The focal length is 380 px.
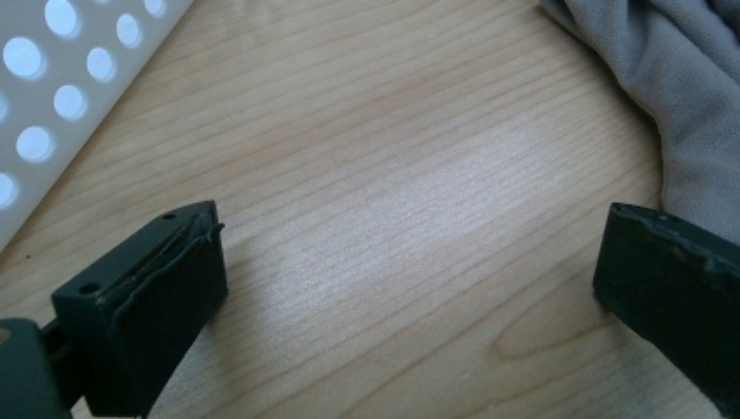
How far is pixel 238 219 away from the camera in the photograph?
0.342 ft

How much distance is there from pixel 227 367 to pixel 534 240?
0.275 feet

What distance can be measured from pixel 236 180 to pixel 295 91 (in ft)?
0.117

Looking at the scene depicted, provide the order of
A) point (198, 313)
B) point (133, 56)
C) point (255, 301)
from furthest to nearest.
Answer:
point (133, 56) → point (255, 301) → point (198, 313)

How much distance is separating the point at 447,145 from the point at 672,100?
0.063 m

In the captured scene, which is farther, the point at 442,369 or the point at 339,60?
the point at 339,60

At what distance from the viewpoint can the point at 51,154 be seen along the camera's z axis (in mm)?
102

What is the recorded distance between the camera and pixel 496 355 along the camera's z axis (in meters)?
0.090

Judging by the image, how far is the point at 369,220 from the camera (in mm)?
104

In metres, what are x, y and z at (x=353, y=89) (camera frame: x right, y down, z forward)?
(-0.005, -0.039, 0.122)

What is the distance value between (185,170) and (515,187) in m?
0.095

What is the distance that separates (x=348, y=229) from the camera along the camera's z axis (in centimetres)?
10.3

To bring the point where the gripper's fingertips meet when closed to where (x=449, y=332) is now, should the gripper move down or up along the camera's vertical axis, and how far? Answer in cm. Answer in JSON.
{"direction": "down", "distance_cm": 2.8}

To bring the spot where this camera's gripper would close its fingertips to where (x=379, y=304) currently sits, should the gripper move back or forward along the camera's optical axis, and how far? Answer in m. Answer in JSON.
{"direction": "back", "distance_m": 0.017}

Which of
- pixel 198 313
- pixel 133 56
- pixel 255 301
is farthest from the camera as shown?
pixel 133 56

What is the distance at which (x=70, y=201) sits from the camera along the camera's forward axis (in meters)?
0.106

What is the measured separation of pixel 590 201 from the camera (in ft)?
0.348

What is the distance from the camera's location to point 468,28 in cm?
13.4

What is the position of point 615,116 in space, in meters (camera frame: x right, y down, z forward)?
(0.077, -0.029, 0.118)

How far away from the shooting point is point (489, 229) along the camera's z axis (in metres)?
0.103

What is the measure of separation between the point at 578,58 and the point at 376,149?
7.8 cm

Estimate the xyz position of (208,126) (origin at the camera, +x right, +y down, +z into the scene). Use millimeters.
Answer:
(-50, -26, 117)

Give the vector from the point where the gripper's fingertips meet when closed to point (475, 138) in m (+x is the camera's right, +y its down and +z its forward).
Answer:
(0.022, -0.023, 0.003)

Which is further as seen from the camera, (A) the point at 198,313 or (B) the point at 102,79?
(B) the point at 102,79

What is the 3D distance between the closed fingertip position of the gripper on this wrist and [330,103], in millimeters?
43

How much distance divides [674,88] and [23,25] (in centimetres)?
16.6

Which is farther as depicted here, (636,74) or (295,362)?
(636,74)
